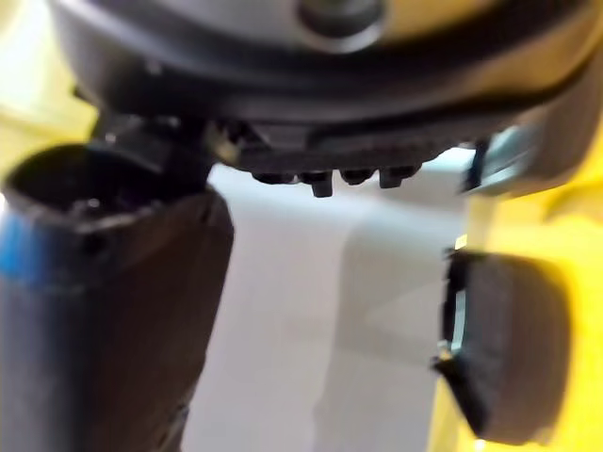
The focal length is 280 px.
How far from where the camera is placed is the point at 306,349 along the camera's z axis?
58.4cm

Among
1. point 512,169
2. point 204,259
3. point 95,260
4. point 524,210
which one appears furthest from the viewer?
point 524,210

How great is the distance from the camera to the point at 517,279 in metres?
0.208

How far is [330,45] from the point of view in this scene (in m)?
0.045

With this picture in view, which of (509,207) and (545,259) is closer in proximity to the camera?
(545,259)

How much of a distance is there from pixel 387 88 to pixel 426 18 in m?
0.010

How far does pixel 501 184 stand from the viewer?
0.728 feet

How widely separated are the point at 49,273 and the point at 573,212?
27.2 cm

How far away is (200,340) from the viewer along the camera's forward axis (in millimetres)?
70

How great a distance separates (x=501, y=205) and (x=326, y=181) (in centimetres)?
30.0

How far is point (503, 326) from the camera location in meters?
0.199

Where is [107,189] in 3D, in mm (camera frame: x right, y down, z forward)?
(-36, -8, 51)

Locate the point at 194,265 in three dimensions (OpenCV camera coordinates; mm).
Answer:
(-25, 7, 62)

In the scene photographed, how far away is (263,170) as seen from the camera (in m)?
0.079

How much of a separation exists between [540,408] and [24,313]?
252 millimetres

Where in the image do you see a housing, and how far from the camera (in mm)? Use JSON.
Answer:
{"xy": [499, 348], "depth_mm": 199}

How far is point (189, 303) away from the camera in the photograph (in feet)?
0.210

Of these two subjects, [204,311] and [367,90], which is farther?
[204,311]
